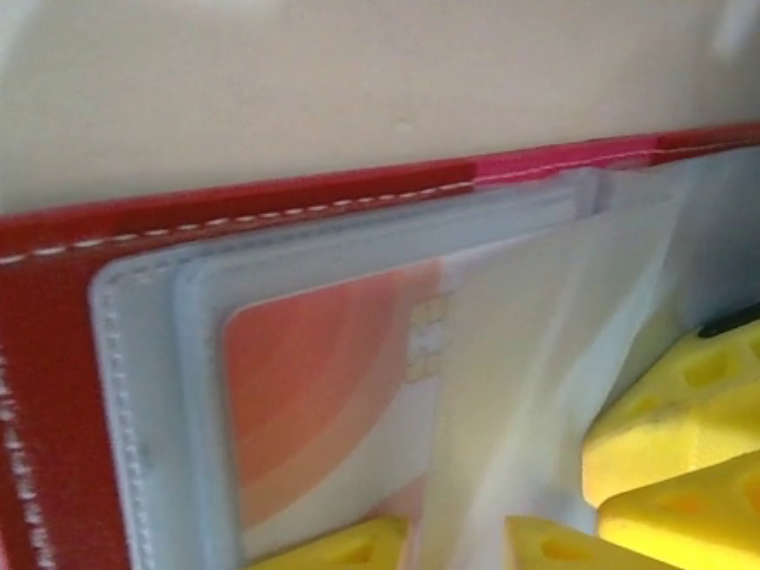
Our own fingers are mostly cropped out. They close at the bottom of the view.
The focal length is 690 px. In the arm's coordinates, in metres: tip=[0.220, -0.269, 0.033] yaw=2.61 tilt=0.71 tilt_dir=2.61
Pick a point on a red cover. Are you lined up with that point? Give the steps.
Red cover: pixel (11, 278)
Going straight down, the gripper lands at: (408, 508)
Gap right in the picture: about -0.039 m
Gap up in the picture: about 0.048 m
Picture right, in the arm's axes = (cos(yaw), sin(yaw)) = (cos(2.61), sin(2.61)) = (-0.862, 0.507)
Picture up, in the arm's axes = (-sin(yaw), cos(yaw)) = (-0.507, -0.862)
Move = gap right * picture right + gap up * picture up = -0.039 * (-0.862, 0.507) + 0.048 * (-0.507, -0.862) = (0.009, -0.061) m
New position = tip + move = (0.220, -0.269) + (0.009, -0.061) = (0.229, -0.330) m
Length of the move = sqrt(0.009^2 + (-0.061)^2) = 0.062 m
Lined up (within 0.02 m)? 0.062 >= 0.02, so no
